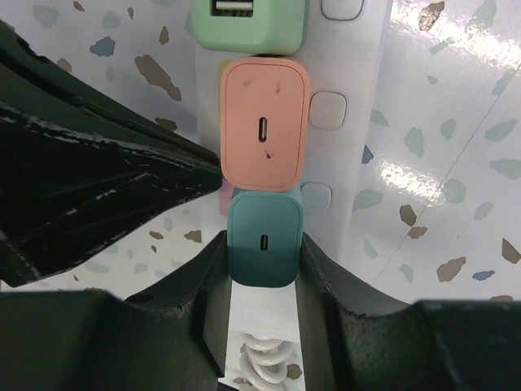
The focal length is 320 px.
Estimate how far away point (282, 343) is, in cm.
23.5
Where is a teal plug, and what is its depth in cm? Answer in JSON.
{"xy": [263, 224], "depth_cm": 11.6}
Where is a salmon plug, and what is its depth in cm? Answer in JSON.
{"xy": [264, 122], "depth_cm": 10.0}
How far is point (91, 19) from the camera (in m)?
0.167
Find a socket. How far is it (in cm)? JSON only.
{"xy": [352, 155], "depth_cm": 14.1}
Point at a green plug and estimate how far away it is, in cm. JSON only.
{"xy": [248, 24], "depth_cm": 8.5}
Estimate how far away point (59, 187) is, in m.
0.106
